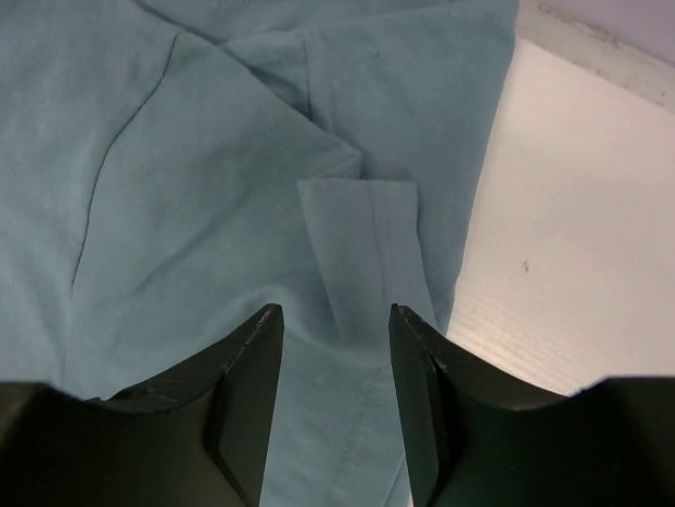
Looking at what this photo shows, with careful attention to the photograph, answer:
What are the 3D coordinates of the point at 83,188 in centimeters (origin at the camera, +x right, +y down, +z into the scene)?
(-11.9, -3.0, 19.9)

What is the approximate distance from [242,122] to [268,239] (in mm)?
55

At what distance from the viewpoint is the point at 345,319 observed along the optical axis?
0.18m

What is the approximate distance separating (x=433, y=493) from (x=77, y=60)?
229mm

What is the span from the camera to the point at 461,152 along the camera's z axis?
192 millimetres

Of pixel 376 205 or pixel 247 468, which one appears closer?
pixel 247 468

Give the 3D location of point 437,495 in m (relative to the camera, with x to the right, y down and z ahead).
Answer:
(0.019, 0.046, 0.082)

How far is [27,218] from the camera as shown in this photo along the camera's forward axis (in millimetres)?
199

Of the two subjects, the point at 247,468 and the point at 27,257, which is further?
the point at 27,257

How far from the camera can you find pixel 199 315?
19.2 cm

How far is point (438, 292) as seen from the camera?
7.51 inches

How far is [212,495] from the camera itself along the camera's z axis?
73 millimetres

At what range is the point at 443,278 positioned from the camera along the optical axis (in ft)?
0.63

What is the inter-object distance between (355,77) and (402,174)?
50 mm

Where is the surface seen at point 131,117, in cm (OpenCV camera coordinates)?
(-9.6, -6.3, 19.9)

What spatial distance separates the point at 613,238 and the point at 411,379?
0.456ft

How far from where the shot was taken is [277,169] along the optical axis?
0.633 feet

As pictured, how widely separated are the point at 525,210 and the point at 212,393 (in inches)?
6.48

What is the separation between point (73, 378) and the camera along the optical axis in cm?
19.4

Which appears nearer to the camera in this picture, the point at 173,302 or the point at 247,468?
the point at 247,468

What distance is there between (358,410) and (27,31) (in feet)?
0.77
